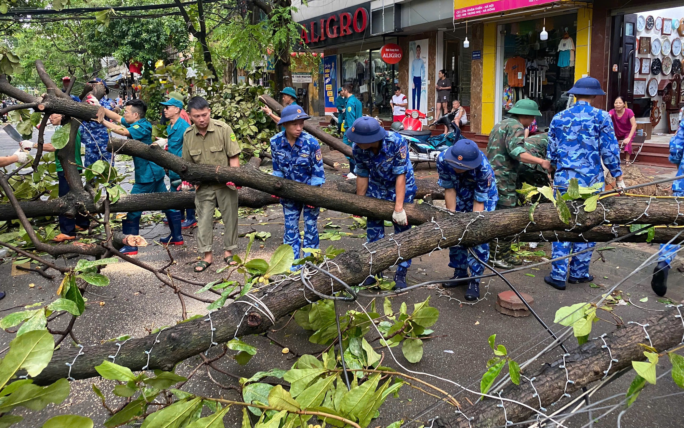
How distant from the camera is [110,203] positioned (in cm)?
491

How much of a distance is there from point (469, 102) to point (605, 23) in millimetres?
4632

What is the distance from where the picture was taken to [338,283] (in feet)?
9.66

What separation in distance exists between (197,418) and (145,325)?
210 centimetres

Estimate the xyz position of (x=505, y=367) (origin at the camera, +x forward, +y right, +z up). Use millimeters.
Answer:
(3252, 1058, -992)

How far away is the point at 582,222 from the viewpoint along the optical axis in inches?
134

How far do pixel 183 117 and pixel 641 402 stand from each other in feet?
19.6

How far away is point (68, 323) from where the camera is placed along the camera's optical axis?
4.35 m

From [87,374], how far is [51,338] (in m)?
0.58

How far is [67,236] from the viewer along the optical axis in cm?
613

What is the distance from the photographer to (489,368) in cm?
219

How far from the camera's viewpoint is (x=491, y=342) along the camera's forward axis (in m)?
2.29

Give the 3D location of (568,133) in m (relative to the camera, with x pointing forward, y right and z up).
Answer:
(4.76, 2.14, 0.76)

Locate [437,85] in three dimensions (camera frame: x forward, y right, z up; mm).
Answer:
(14031, 2671, 3576)

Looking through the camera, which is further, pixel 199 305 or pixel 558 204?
pixel 199 305

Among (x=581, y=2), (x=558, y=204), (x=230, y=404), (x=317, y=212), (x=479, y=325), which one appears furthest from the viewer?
(x=581, y=2)

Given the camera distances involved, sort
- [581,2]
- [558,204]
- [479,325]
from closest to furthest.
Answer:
[558,204] < [479,325] < [581,2]

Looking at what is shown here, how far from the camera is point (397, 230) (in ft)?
16.0

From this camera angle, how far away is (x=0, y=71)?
14.7 feet

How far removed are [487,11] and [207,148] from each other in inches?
330

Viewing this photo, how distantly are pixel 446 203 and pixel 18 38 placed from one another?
97.7 feet

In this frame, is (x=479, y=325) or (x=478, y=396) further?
(x=479, y=325)

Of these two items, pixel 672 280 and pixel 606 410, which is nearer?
pixel 606 410
